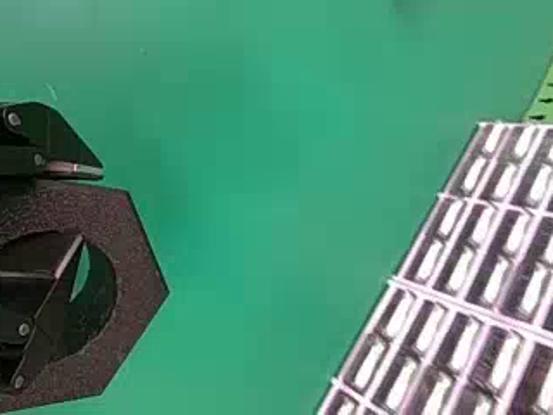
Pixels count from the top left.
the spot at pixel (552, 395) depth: 396 mm
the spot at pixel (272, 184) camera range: 354 mm
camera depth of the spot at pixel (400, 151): 506 mm
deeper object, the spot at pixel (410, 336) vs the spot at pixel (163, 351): The spot at pixel (410, 336)
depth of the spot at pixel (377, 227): 509 mm
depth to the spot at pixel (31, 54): 201 mm
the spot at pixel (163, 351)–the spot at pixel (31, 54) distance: 237 mm
